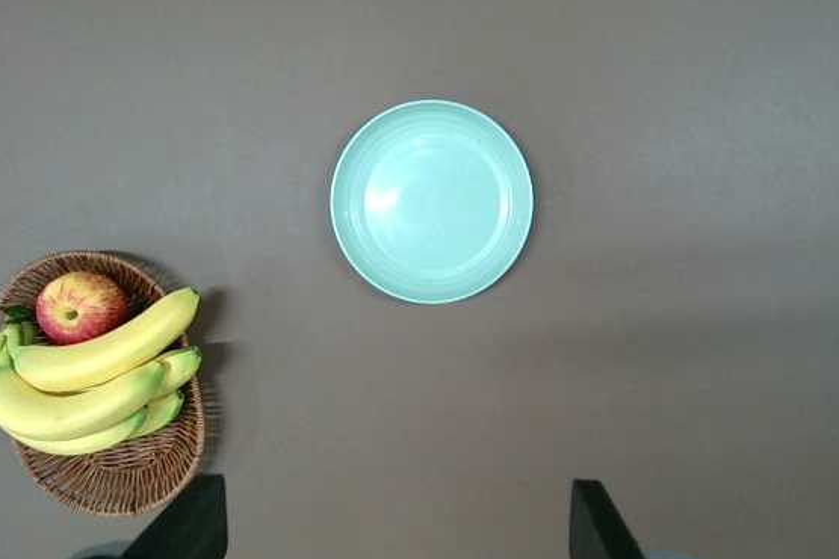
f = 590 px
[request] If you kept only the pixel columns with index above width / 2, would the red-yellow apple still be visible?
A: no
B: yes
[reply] A
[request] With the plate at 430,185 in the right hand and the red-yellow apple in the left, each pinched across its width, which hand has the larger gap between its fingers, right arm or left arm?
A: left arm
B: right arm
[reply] B
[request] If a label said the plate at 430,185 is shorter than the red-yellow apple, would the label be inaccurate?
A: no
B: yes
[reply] B
